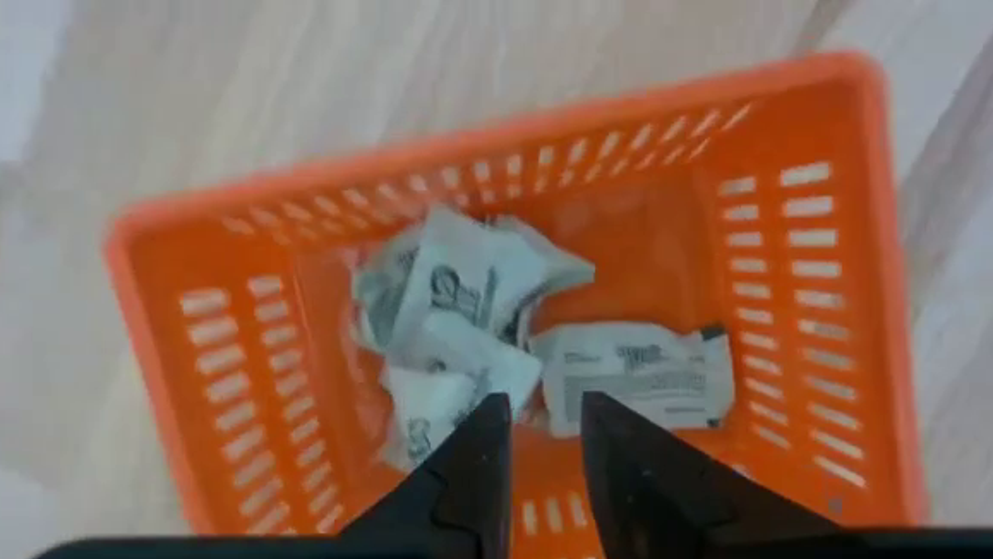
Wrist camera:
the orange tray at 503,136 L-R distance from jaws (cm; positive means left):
0.8
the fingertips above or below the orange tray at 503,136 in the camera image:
below
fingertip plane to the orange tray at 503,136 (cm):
1.5
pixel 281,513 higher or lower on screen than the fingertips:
lower
